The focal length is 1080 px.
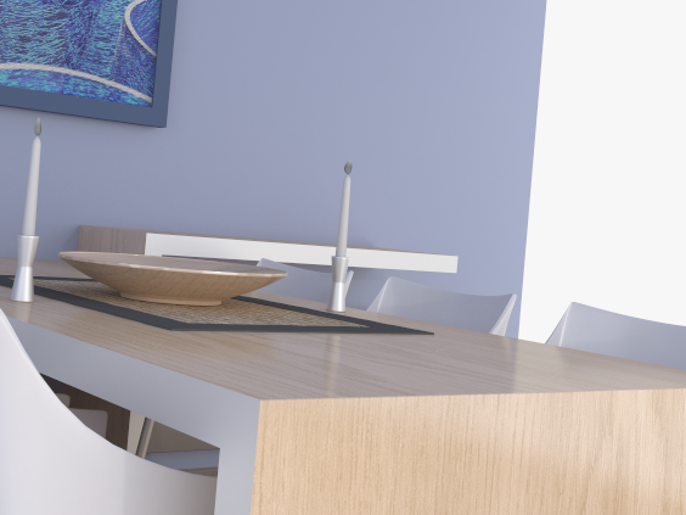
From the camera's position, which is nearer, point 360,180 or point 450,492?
point 450,492

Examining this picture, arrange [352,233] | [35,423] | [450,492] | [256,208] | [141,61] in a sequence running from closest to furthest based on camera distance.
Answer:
[35,423], [450,492], [141,61], [256,208], [352,233]

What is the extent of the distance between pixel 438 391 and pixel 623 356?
3.54 feet

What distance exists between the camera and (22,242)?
6.47 ft

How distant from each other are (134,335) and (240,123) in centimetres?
235

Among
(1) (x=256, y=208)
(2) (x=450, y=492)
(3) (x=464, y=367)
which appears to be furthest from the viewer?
(1) (x=256, y=208)

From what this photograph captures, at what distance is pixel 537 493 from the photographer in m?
1.45

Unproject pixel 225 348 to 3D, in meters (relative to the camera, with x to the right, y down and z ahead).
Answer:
(-0.17, 0.13, 1.57)

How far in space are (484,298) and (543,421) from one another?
122 centimetres

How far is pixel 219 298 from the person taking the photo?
224cm

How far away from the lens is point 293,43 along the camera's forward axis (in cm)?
401

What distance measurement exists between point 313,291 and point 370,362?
1.61 meters

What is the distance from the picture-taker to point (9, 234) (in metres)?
3.37

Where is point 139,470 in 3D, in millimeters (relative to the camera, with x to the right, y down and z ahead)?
(-237, 248, 1255)

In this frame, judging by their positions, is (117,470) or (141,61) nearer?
(117,470)

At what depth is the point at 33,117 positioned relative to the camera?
11.1 ft

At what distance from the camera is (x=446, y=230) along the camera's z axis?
459cm

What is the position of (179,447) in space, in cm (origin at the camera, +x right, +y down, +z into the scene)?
(-57, 66, 375)

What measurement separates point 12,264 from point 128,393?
1.78 m

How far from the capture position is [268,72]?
13.0 feet

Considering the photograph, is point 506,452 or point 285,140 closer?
point 506,452

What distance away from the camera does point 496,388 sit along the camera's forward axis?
4.71 feet

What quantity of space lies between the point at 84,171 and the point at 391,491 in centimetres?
247
